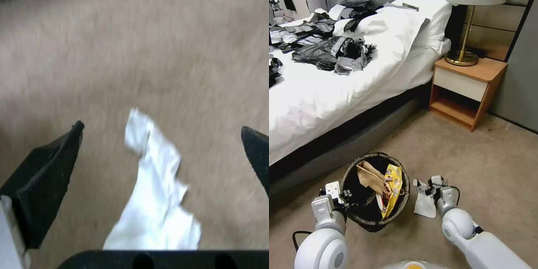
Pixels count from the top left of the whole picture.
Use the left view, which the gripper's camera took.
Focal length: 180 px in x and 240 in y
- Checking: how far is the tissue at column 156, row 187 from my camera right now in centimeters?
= 22.5
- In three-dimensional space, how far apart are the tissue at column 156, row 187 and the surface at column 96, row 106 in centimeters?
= 13.3
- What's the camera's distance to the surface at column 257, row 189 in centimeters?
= 21.4
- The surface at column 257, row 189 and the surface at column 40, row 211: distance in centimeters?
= 23.5
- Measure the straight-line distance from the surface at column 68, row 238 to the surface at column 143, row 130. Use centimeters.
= 13.6
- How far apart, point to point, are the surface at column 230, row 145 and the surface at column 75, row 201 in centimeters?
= 21.2
